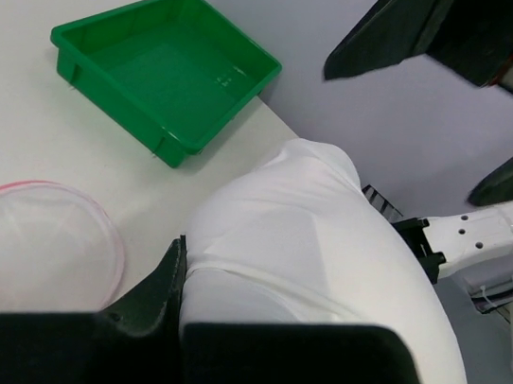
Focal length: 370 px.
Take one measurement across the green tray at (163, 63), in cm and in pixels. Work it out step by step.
Real size ~ 24.2 cm
Opposite edges: (103, 13), (230, 119)
Size in pixels = sqrt((230 - 103)**2 + (119 - 13)**2) = 165 px
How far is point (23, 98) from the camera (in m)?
0.467
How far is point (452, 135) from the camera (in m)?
0.630
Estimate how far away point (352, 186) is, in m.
0.156
